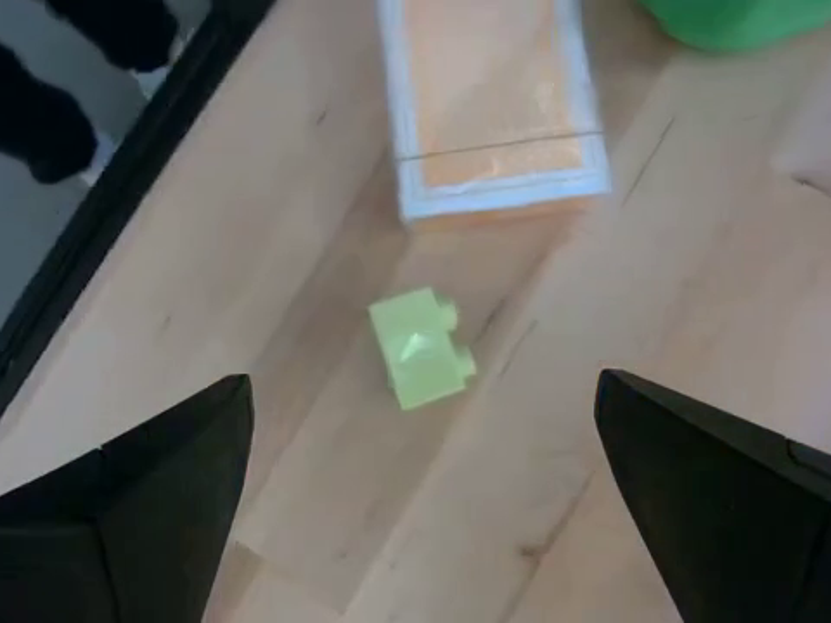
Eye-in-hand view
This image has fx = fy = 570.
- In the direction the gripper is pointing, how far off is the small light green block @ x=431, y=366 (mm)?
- around 50mm
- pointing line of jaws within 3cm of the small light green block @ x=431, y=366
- yes
